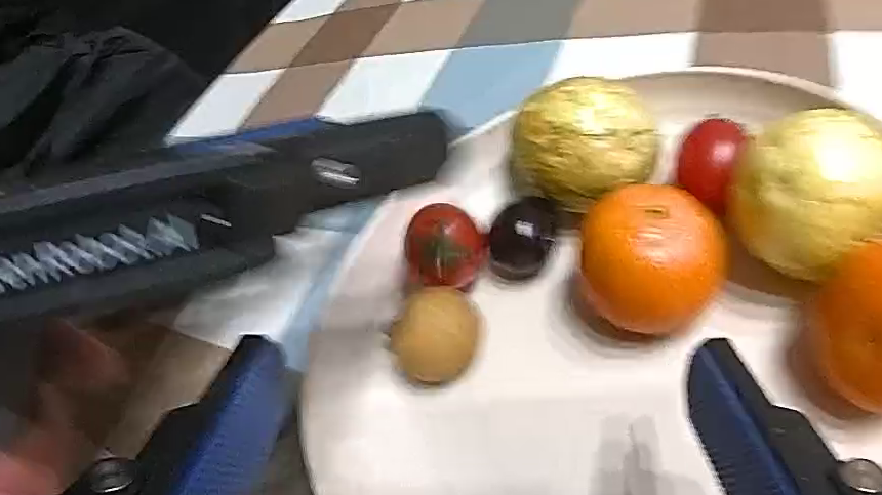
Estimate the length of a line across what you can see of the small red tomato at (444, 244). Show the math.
Actual size ~ 2.5 cm
Endpoints: (406, 241), (485, 248)
Apparent size = sqrt((485 - 406)**2 + (248 - 241)**2) = 79 px
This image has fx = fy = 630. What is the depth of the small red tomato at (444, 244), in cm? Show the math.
Depth = focal length * actual size / apparent size = 630 * 2.5 / 79 = 19.9 cm
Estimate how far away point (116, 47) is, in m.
0.563
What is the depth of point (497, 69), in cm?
32.0
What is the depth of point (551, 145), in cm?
19.8
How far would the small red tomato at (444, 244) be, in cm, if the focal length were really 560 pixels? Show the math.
Depth = focal length * actual size / apparent size = 560 * 2.5 / 79 = 17.7 cm
